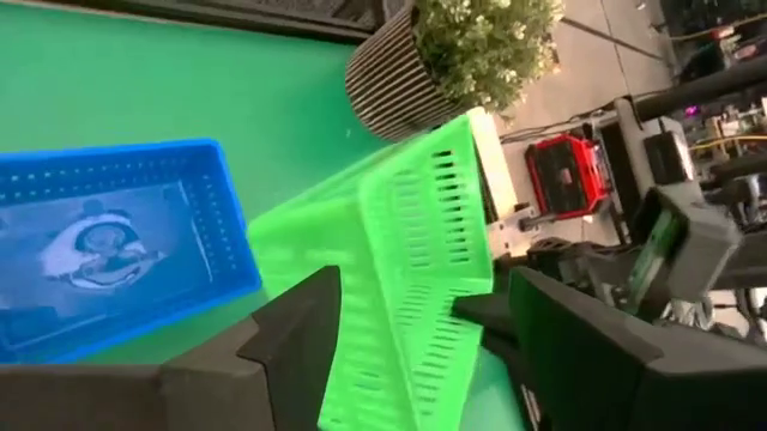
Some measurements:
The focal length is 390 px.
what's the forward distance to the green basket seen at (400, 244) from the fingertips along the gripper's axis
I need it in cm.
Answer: 17.8 cm
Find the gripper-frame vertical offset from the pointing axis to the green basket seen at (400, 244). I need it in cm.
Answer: down: 6.6 cm
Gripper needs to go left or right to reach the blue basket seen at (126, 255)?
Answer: left
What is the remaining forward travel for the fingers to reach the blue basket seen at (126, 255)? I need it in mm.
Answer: 149 mm
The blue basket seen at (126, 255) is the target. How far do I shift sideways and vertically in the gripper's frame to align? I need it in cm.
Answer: left: 19.5 cm, then down: 6.2 cm
